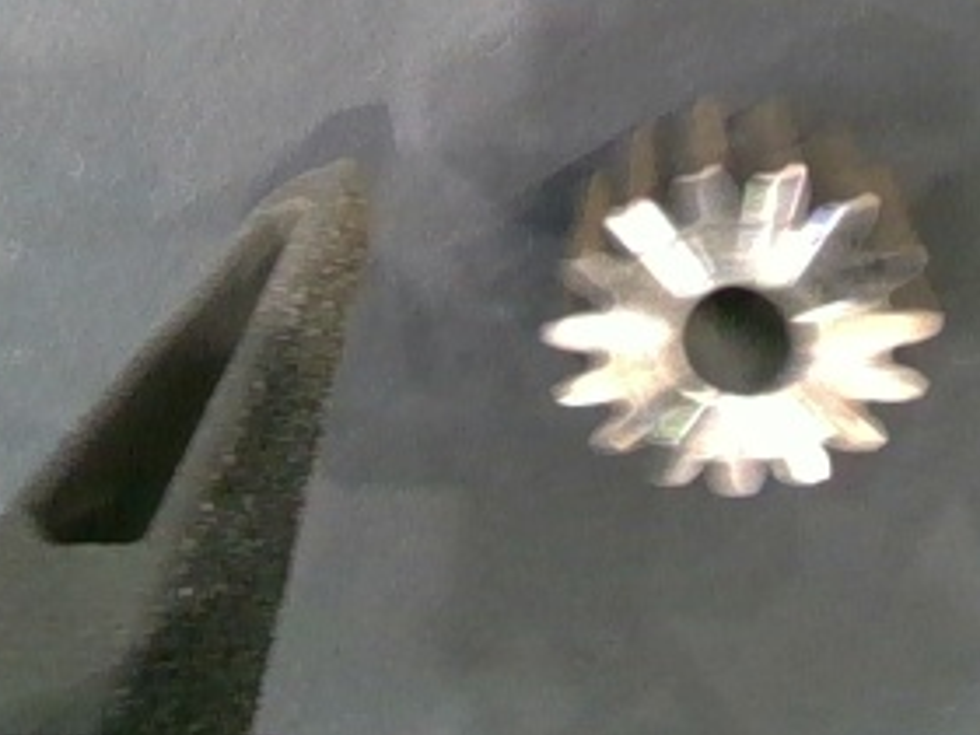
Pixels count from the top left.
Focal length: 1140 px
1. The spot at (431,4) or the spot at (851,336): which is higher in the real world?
The spot at (851,336).
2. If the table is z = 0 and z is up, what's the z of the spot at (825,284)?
About 26 mm.
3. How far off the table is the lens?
About 135 mm.
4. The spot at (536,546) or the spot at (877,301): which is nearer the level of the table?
The spot at (536,546).
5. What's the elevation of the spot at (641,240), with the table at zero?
About 26 mm.
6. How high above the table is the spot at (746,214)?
About 26 mm.
